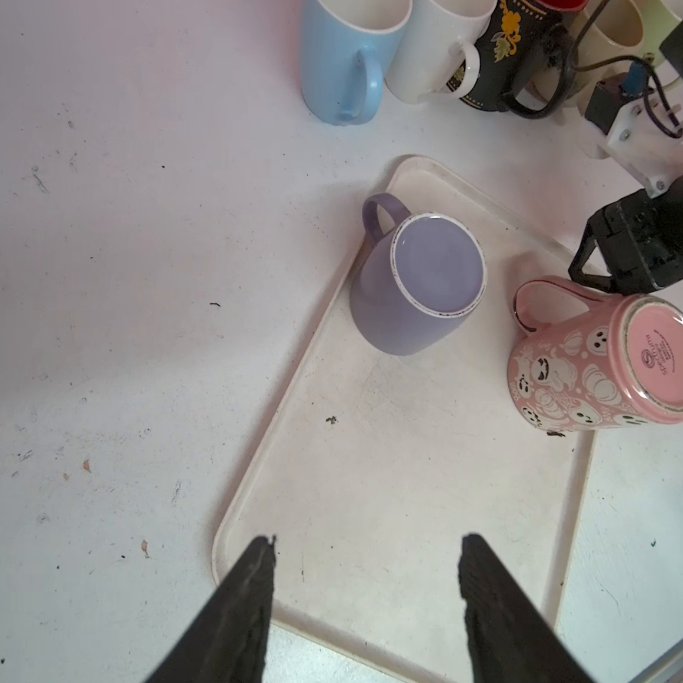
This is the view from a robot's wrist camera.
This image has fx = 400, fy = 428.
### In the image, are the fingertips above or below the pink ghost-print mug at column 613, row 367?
below

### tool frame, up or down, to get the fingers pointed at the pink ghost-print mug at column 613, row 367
down

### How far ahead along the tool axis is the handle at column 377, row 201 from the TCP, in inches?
about 9.9 inches

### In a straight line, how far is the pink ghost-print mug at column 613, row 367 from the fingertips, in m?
about 0.230 meters

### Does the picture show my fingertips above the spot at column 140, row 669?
yes

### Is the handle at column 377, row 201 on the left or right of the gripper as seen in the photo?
right

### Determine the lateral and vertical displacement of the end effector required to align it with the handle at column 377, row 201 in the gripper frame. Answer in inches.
0.5 inches to the right; 1.5 inches up

